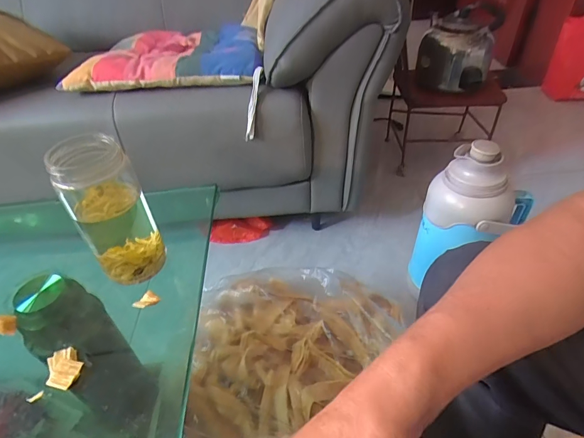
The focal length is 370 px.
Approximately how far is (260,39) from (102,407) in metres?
0.770

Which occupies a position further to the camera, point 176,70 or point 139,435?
point 176,70

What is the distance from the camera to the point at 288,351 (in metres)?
0.688

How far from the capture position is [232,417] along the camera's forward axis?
0.623 m

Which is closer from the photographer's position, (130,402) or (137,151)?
(130,402)

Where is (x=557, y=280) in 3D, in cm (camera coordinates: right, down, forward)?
(18.7, 4.3, 26.1)

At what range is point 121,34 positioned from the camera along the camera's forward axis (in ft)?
3.372

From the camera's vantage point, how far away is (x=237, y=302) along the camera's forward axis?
2.503ft

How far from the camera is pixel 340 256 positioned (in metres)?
1.017

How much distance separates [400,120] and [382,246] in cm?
70.9

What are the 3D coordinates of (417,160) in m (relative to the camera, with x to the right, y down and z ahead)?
(0.454, -0.210, 1.347)

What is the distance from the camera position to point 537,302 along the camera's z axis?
0.259 m

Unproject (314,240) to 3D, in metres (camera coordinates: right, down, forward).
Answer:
(0.065, 0.061, 1.080)

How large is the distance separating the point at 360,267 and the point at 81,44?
1017 mm

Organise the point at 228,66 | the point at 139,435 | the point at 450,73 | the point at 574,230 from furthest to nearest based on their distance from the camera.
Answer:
the point at 450,73 → the point at 228,66 → the point at 139,435 → the point at 574,230

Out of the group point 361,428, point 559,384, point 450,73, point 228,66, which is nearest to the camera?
point 361,428

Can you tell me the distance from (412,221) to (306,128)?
55.0 cm

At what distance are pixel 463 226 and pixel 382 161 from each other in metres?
0.786

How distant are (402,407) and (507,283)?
0.382 ft

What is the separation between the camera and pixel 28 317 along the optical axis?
40.1 cm

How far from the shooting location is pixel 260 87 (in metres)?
0.721

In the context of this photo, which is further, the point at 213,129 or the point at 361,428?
the point at 213,129

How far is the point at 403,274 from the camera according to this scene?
3.175 feet
